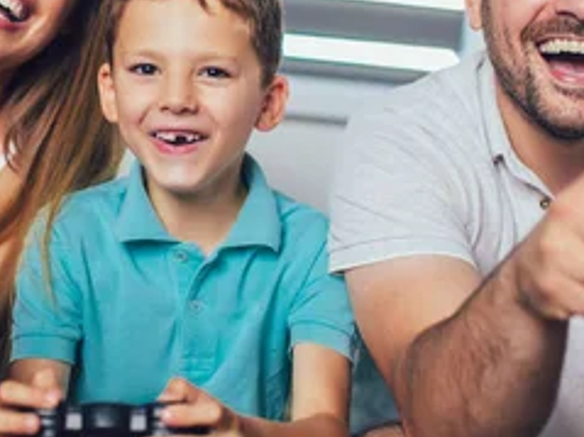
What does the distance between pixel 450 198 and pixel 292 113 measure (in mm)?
851

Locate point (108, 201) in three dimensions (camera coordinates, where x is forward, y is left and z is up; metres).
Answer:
(1.49, 0.20, 0.02)

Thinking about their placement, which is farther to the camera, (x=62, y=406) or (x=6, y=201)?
(x=6, y=201)

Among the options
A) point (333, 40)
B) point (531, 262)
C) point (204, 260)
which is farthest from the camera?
point (333, 40)

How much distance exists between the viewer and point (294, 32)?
2.36 meters

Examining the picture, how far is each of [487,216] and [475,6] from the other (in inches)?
10.5

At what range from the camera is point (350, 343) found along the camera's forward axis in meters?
1.42

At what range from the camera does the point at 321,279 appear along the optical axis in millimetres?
1450

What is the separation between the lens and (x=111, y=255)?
1442 millimetres

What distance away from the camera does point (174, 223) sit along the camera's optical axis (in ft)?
4.85

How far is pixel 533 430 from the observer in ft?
3.85

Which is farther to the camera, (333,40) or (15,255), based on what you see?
(333,40)

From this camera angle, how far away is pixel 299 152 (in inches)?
88.5

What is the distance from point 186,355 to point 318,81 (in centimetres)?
100

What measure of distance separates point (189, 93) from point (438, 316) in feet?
1.14

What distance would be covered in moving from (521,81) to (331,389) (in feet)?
1.25

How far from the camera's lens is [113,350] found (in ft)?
4.66

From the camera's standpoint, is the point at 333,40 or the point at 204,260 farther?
the point at 333,40

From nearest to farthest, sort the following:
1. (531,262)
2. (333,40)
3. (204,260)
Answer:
(531,262) → (204,260) → (333,40)

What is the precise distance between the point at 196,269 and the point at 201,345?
8 centimetres

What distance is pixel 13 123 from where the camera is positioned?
164 cm

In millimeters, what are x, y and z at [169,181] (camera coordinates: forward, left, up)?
(1422, 125, 38)

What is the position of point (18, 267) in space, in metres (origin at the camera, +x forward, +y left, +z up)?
(1.47, 0.29, -0.05)
